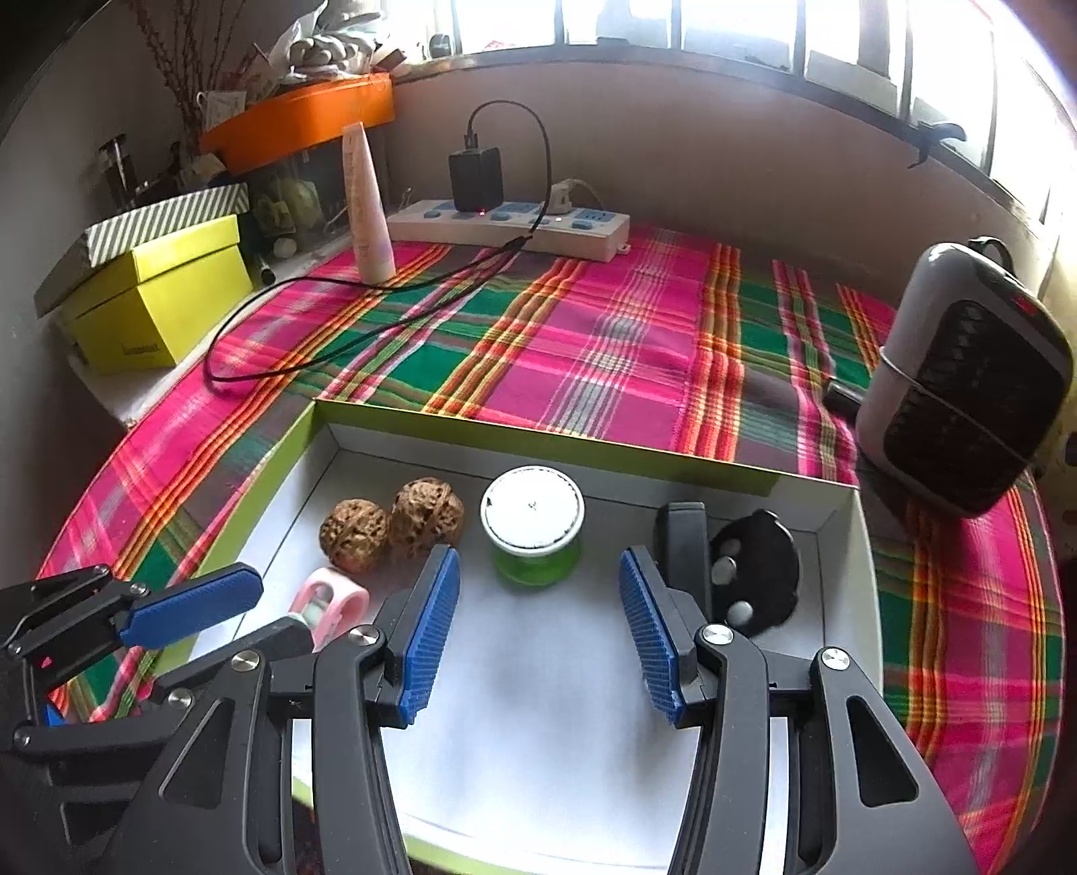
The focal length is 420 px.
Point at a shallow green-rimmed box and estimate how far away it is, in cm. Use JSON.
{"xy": [540, 758], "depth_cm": 10.8}
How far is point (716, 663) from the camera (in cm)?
7.0
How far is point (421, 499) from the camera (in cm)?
14.5
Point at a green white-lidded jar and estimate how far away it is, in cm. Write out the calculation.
Location: (532, 509)
Opposite edges: (482, 526), (581, 526)
Apparent size = 581 − 482 = 99 px
True size ≈ 3.2 cm
Depth = focal length × true size / apparent size = 420 × 3.2 / 99 = 13.6 cm
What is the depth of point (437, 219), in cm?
36.9
